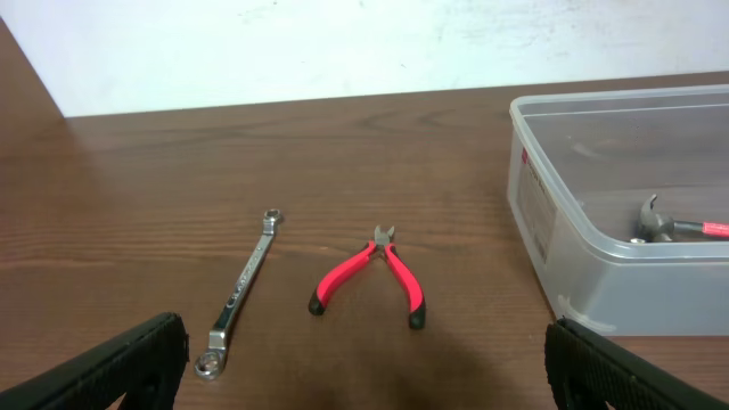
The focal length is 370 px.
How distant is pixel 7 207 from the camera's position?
43.3 cm

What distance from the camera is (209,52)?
561mm

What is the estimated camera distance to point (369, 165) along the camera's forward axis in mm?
441

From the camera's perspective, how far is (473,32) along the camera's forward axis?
0.543 metres

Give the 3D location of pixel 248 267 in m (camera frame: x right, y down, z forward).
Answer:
(-0.102, 0.053, 0.320)

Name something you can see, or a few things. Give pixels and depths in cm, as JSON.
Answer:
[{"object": "pliers", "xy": [340, 275], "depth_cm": 29.6}]

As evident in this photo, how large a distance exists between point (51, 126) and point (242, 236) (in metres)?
0.497

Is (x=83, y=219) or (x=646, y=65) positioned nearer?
(x=83, y=219)

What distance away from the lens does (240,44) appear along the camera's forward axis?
21.77 inches

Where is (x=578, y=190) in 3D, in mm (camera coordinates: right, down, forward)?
(212, -15, 370)

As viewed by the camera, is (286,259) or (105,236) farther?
(105,236)

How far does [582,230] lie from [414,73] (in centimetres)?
44.0

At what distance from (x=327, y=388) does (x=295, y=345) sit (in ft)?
0.134

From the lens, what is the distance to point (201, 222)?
383 mm

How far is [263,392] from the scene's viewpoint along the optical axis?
9.52 inches

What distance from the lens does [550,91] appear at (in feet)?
1.867

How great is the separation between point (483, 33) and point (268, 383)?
53.4 centimetres
